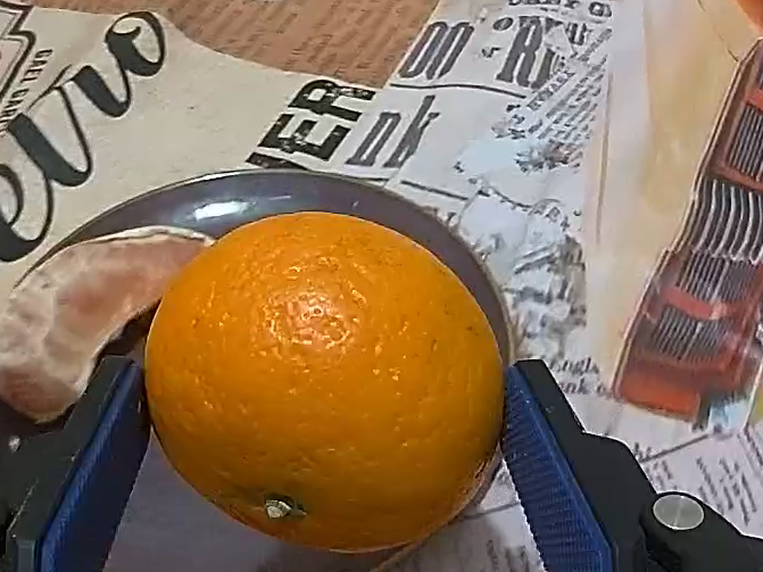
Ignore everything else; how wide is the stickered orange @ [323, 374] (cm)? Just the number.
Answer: 5.7
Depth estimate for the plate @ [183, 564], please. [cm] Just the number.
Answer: 18.8
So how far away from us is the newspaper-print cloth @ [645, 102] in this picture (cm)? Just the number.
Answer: 31.9
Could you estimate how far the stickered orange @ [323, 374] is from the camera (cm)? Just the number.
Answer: 9.8
